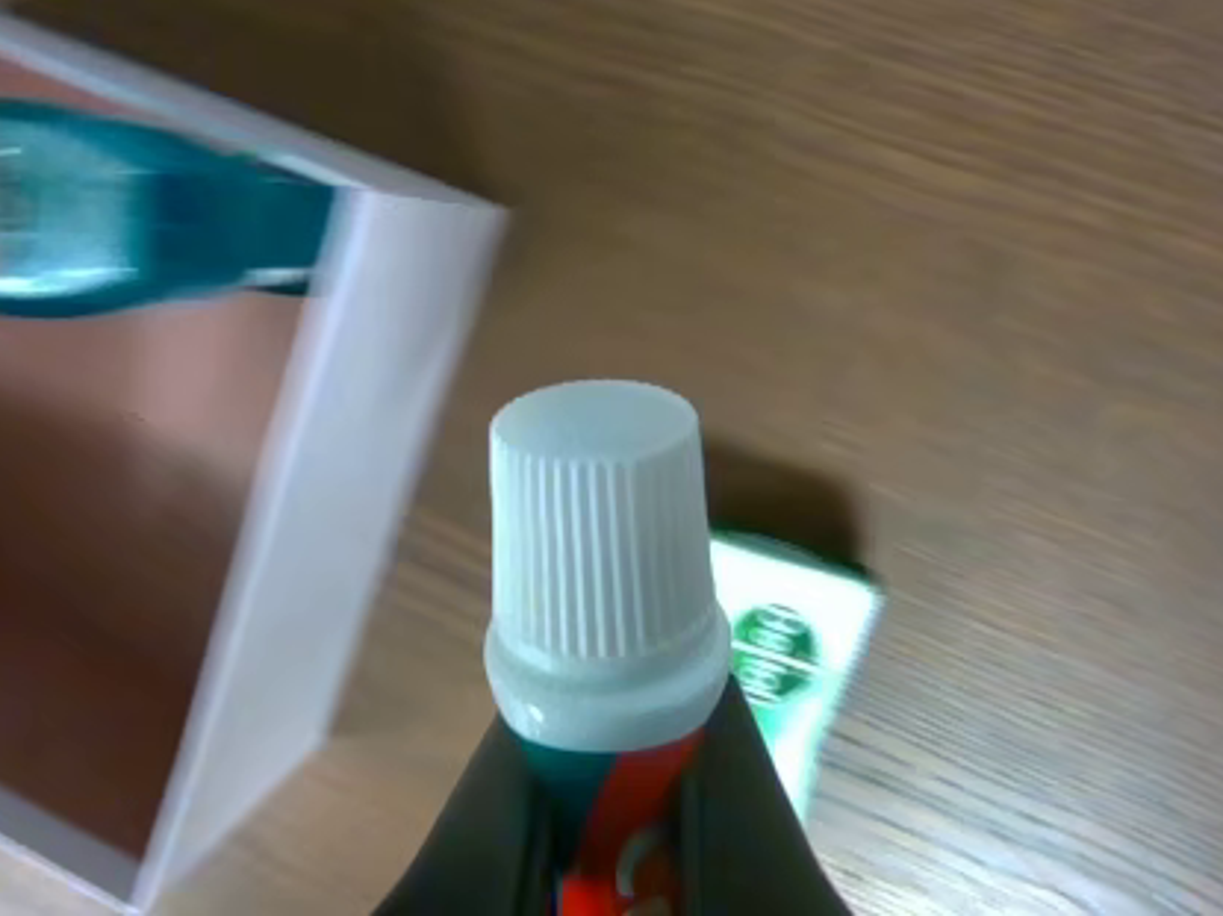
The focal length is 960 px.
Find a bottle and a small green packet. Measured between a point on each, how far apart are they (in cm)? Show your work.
Bottle: at (608, 634), depth ≈ 7.3 cm
Small green packet: at (800, 602), depth ≈ 25.1 cm
Difference in the image plane ≈ 6.8 cm
Depth difference = 25.1 − 7.3 = 17.8 cm
Straight-line distance = √(difference in the image plane² + depth difference²) = √(6.8² + 17.8²) = 19.1 cm
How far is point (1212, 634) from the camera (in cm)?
25.2
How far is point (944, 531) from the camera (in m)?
0.266
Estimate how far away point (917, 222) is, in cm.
25.7
